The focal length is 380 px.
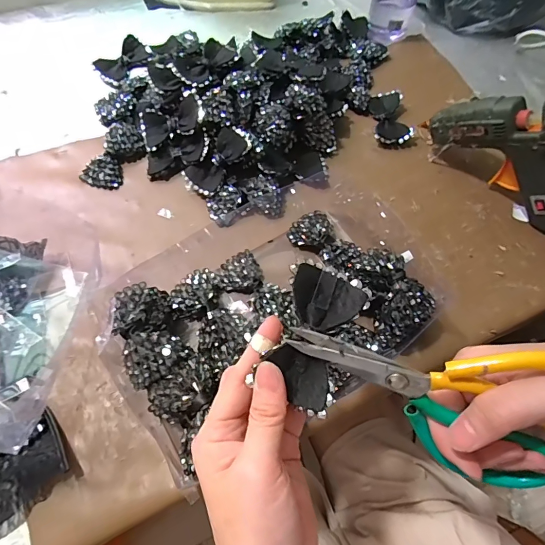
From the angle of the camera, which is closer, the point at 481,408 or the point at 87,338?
the point at 481,408

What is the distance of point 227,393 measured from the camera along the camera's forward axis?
0.23 metres

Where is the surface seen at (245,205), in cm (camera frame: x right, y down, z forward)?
(-3.2, -8.0, 45.6)

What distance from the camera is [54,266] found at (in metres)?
0.41

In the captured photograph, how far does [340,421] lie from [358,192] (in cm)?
32.9

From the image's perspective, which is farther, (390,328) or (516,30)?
(516,30)

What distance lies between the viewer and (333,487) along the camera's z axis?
52.3cm

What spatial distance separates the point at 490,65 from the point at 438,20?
0.409ft

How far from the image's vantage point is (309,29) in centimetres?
56.6

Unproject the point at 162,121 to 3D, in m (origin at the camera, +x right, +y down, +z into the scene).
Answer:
(-0.141, -0.195, 0.488)

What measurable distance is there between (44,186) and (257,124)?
0.920 ft

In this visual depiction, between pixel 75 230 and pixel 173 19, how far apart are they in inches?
17.21

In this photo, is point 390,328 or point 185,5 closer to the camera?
point 390,328

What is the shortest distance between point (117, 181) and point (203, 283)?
19.5 cm

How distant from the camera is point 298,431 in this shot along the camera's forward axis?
9.84 inches

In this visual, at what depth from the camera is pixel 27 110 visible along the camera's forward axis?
0.53 meters

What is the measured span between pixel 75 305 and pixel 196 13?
0.55 metres

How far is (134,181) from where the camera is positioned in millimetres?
488

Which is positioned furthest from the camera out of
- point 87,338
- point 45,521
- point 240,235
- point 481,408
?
point 240,235

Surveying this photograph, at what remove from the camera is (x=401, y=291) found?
0.36 metres

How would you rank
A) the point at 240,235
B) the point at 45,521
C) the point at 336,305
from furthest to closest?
the point at 240,235
the point at 45,521
the point at 336,305

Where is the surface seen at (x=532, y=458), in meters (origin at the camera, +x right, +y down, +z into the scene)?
(0.154, 0.111, 0.225)

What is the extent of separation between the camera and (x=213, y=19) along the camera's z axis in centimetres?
64.7
